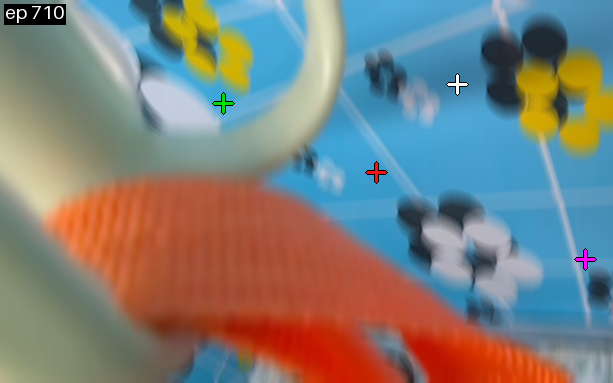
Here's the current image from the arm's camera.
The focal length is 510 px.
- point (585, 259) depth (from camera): 45.1 centimetres
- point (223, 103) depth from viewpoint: 57.2 centimetres
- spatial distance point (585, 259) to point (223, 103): 40.1 centimetres
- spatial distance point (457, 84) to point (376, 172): 15.0 centimetres
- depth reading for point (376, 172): 52.3 centimetres
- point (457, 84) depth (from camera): 39.5 centimetres
